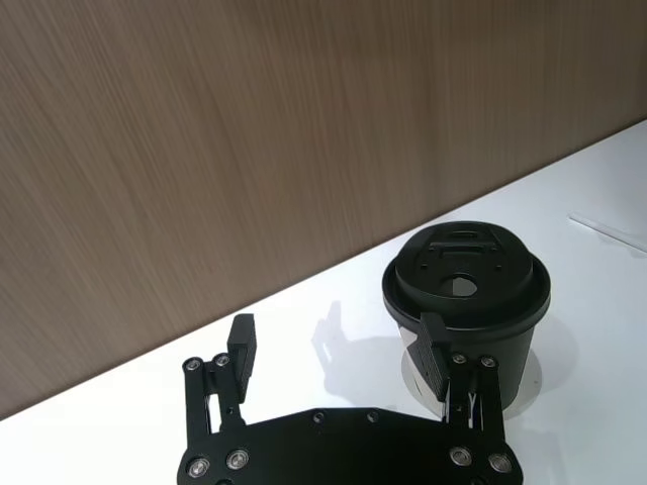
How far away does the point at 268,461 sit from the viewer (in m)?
0.11

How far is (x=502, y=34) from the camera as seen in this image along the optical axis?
1.384ft

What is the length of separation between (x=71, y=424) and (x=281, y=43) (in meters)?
0.36

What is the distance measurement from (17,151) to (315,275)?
275 mm

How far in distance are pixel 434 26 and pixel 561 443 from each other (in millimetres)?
362

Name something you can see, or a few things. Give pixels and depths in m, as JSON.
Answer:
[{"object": "straw", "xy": [607, 230], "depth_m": 0.388}]

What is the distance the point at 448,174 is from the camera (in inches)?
18.30

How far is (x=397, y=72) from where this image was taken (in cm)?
38.4

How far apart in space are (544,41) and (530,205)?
0.19 meters

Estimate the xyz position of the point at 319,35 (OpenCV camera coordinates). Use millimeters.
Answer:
(-2, -177, 336)

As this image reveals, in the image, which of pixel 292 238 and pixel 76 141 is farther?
pixel 292 238

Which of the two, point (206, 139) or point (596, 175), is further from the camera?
point (596, 175)

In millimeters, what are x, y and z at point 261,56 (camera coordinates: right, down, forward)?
(-50, -153, 322)

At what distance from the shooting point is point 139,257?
1.123 feet

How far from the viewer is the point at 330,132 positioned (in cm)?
37.7

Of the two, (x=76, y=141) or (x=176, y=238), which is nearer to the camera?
(x=76, y=141)

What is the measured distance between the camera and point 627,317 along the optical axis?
0.965 feet

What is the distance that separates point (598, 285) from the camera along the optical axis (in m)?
0.33
